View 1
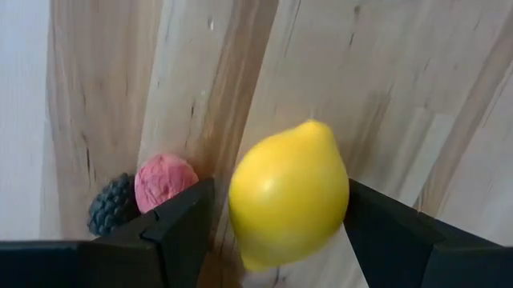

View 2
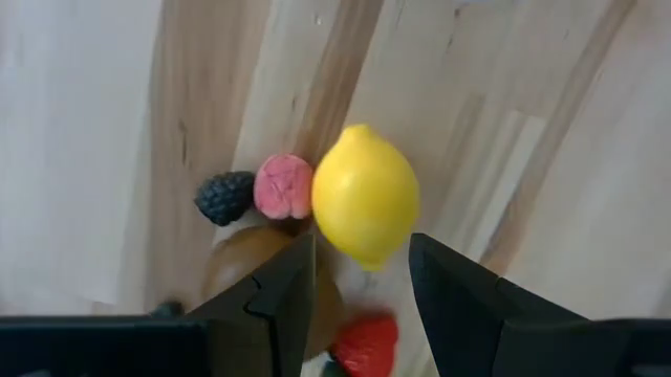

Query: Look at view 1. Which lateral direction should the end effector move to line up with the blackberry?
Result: Left
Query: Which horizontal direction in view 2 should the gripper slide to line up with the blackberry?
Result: Left
